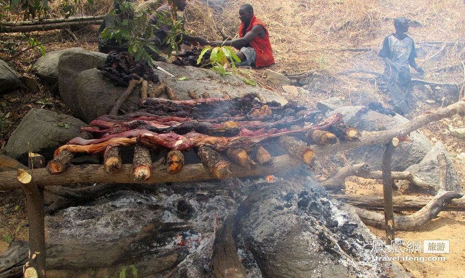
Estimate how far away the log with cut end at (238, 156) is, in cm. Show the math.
Endpoints: (226, 150), (251, 162)
Actual size ≈ 22.5 cm
Size in the image = √((251 - 226)² + (162 - 150)²) = 28 px
Focal length ≈ 270 px
Depth = focal length × actual size / size in the image = 270 × 22.5 / 28 = 217.0 cm
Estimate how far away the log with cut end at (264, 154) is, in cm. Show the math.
Endpoints: (261, 146), (261, 164)
Actual size ≈ 15.4 cm
Size in the image = 164 - 146 = 18 px
Depth = focal length × actual size / size in the image = 270 × 15.4 / 18 = 231.0 cm
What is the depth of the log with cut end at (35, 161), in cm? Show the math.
Endpoints: (31, 152), (31, 169)
Actual size ≈ 14.1 cm
Size in the image = 169 - 152 = 17 px
Depth = focal length × actual size / size in the image = 270 × 14.1 / 17 = 223.9 cm
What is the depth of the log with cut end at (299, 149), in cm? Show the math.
Endpoints: (278, 137), (314, 160)
Actual size ≈ 37.8 cm
Size in the image = √((314 - 278)² + (160 - 137)²) = 43 px
Depth = focal length × actual size / size in the image = 270 × 37.8 / 43 = 237.3 cm
